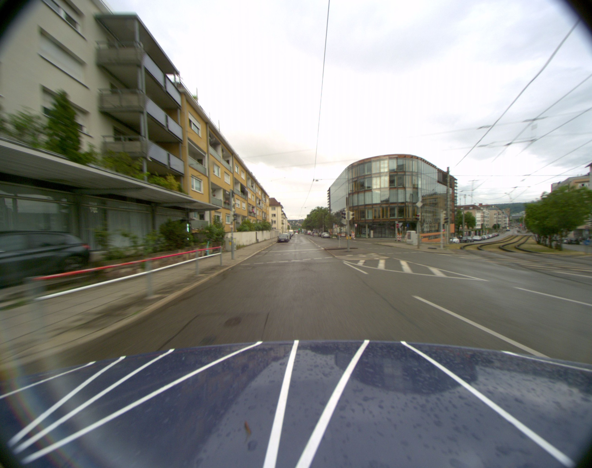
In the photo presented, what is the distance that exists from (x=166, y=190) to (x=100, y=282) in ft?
30.8

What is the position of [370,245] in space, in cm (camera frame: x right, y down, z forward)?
(812, 102, 2308)

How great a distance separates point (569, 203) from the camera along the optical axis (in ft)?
67.1

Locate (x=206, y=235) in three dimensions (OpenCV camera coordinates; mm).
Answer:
(-7716, -39, 17660)

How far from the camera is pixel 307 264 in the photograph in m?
10.8

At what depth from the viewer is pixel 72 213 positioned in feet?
27.6

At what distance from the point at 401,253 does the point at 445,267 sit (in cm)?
580

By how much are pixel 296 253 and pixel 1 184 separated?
14304 mm

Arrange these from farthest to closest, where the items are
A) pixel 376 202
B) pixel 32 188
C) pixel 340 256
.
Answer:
1. pixel 376 202
2. pixel 340 256
3. pixel 32 188

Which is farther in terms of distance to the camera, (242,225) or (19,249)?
(242,225)

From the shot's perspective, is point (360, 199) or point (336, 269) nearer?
point (336, 269)

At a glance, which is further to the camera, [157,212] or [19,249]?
[157,212]

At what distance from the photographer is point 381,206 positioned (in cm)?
4293

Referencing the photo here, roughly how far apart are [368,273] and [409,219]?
40.3 metres

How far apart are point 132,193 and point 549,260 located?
70.5ft

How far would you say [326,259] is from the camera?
41.0ft

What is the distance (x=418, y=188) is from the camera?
142ft

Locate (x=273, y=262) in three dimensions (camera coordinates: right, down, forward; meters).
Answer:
(-1.37, 1.54, 12.12)

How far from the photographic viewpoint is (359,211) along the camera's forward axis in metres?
55.7

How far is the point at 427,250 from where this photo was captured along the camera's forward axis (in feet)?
55.2

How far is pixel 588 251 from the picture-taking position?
16144 millimetres

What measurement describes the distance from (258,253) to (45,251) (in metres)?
12.1

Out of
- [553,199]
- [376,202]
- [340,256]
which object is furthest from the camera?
[376,202]
